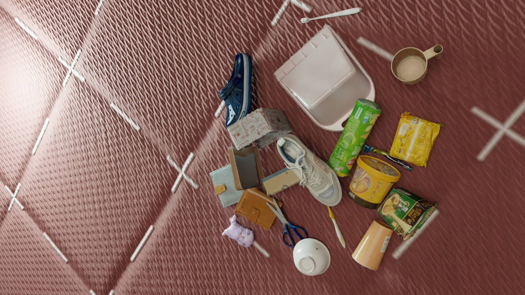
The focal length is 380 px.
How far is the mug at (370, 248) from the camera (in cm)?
105.0
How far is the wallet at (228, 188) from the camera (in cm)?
126.6
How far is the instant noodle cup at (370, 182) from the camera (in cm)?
102.9
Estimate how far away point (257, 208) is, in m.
1.20
